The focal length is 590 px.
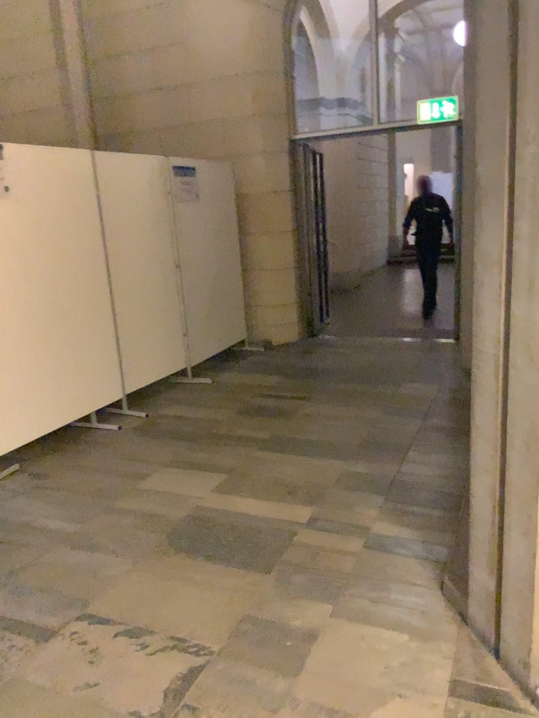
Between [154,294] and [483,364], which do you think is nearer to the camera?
[483,364]

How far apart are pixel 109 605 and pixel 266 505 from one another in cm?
95

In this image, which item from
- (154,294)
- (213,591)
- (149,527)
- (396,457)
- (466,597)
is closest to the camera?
(466,597)

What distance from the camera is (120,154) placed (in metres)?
4.54

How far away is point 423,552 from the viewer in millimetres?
2482

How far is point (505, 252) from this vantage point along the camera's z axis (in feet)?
5.32

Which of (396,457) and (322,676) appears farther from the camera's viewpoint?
(396,457)

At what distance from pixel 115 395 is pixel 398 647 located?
3.07 metres

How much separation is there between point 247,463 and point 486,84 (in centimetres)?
246

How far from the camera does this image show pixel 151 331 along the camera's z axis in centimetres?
494

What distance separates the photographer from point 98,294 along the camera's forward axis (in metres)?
4.28

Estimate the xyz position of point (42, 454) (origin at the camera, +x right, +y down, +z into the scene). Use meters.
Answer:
(-1.44, 0.66, 3.75)

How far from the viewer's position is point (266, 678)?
6.13ft

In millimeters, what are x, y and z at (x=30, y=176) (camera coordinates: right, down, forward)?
(-1464, -1077, 3643)

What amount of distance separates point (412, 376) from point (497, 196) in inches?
134

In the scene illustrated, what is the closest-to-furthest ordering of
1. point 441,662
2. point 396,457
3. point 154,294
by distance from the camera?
point 441,662 < point 396,457 < point 154,294

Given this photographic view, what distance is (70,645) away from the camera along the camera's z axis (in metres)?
2.08

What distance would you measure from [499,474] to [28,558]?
2.03m

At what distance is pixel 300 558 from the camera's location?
2510 mm

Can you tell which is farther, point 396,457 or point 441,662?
point 396,457

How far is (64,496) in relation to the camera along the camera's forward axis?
3.19m

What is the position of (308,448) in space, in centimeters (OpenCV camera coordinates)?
(25, 60, 363)

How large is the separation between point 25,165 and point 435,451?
9.85 feet
